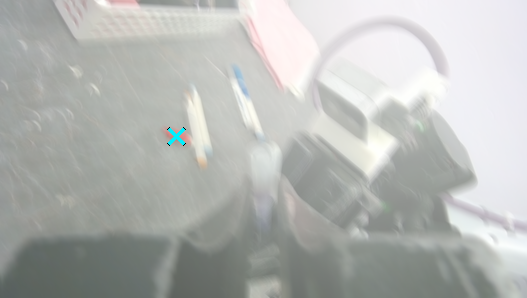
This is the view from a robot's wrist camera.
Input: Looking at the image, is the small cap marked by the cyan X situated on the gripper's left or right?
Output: Easy: left.
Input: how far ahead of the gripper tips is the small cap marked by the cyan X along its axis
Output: About 161mm.
